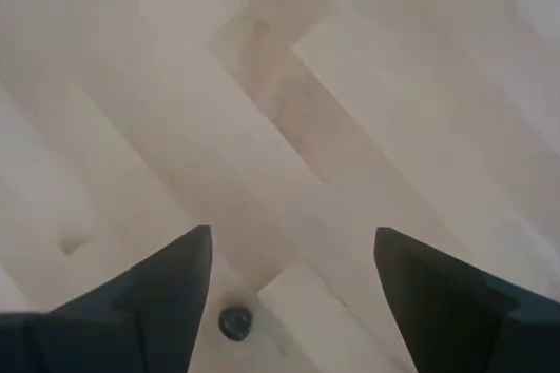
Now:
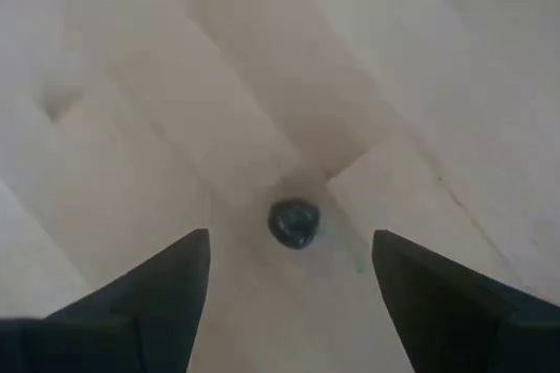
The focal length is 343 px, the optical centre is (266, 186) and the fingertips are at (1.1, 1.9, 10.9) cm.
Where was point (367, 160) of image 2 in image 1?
[283, 278]
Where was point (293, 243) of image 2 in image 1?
[235, 338]
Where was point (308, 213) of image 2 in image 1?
[243, 317]
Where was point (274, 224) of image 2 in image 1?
[222, 325]
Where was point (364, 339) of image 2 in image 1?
out of view
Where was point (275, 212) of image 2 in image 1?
[222, 316]
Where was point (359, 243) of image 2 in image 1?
[282, 333]
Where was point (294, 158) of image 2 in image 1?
[234, 276]
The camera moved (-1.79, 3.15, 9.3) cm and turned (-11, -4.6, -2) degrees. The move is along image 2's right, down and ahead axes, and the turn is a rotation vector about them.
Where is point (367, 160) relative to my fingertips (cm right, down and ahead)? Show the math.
Same point in image 1: (283, 278)
Lens distortion: small
Corrected for the turn = (283, 278) rotated by (11, 4.6, 2) degrees = (308, 211)
Parallax in x = 308 − 367 = -59 px
Pixels from centre = 308 − 266 = 42 px
Depth = (focal length × move right − pixels from centre × move ahead) / parallax = (343 × (-1.79) − 42 × 9.3) / (-59) = (-613.97 − 390.6) / (-59) = -1004.57 / (-59) = 17.0 cm
Right of the camera = (x − centre x) × depth / focal length = (367 − 266) × 17.0 / 343 = 5.0 cm
Down from the camera = (y − centre y) × depth / focal length = (160 − 186) × 17.0 / 343 = -1.3 cm
Offset = (right, down, depth) − fingertips = (5.0, -1.3, 17.0) − (1.1, 1.9, 10.9) = (3.9, -3.2, 6.1) cm
Between the fingers? no
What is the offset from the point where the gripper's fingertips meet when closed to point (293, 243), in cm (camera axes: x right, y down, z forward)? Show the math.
Same point in image 1: (235, 338)
Lens distortion: small
Corrected for the turn = (235, 338) rotated by (11, 4.6, 2) degrees = (260, 263)
Parallax in x = 260 − 293 = -33 px
Pixels from centre = 260 − 266 = -6 px
Depth = (focal length × move right − pixels from centre × move ahead) / parallax = (343 × (-1.79) − (-6) × 9.3) / (-33) = (-613.97 − (-55.8)) / (-33) = -558.17 / (-33) = 16.9 cm
Right of the camera = (x − centre x) × depth / focal length = (293 − 266) × 16.9 / 343 = 1.3 cm
Down from the camera = (y − centre y) × depth / focal length = (243 − 186) × 16.9 / 343 = 2.8 cm
Offset = (right, down, depth) − fingertips = (1.3, 2.8, 16.9) − (1.1, 1.9, 10.9) = (0.2, 0.9, 6.0) cm
Between the fingers? no
